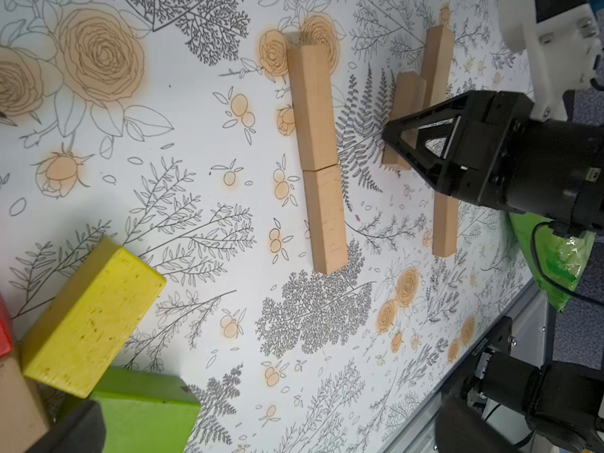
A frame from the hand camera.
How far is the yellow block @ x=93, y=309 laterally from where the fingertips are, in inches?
2.9in to the left
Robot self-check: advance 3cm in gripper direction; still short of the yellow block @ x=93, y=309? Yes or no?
yes
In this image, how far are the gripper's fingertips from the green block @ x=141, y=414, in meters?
about 0.100m
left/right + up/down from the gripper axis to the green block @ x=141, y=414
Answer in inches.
2.3in to the left, then 2.6in down
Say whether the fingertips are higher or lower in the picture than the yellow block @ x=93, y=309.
lower
